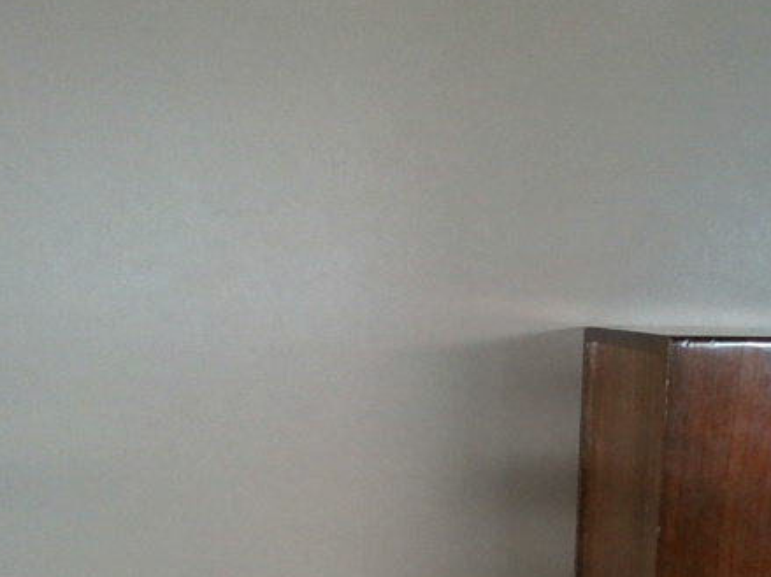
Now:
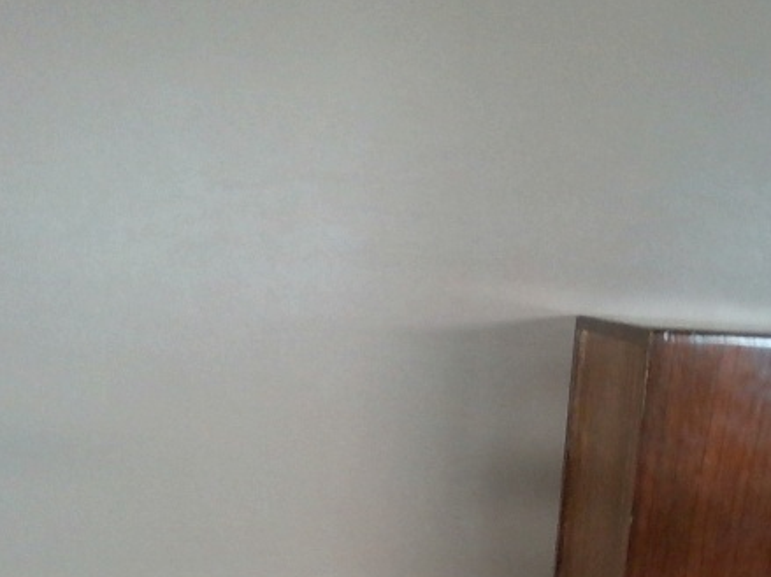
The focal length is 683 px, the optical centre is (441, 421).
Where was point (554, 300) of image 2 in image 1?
[561, 313]
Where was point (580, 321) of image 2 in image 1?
[589, 333]
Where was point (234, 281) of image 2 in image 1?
[240, 307]
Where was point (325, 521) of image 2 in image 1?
[341, 545]
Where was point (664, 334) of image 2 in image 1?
[683, 341]
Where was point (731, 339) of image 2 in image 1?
[749, 343]
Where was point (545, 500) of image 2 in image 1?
[561, 513]
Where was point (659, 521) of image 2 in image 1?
[686, 529]
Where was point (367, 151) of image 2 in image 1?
[369, 173]
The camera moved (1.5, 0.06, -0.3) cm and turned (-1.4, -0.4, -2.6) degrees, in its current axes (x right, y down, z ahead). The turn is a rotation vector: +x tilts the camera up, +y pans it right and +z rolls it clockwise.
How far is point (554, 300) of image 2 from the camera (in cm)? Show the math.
Match in image 1: (561, 313)
Lens distortion: small
With the camera's turn undone = (561, 313) rotated by (1.4, 0.4, 2.6) degrees = (572, 301)
Shift in x = 572 - 554 = 18 px
Pixels from centre = 572 - 441 = 131 px
Depth = (focal length × move right - pixels from centre × move ahead) / shift = (683 × 1.5 - 131 × (-0.3)) / 18 = (1024.5 - (-39.3)) / 18 = 1063.8 / 18 = 59.1 cm
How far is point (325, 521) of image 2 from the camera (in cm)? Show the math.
Match in image 1: (341, 545)
Lens distortion: small
With the camera's turn undone = (341, 545) rotated by (1.4, 0.4, 2.6) degrees = (341, 523)
Shift in x = 341 - 325 = 16 px
Pixels from centre = 341 - 441 = -100 px
Depth = (focal length × move right - pixels from centre × move ahead) / shift = (683 × 1.5 - (-100) × (-0.3)) / 16 = (1024.5 - 30) / 16 = 994.5 / 16 = 62.2 cm
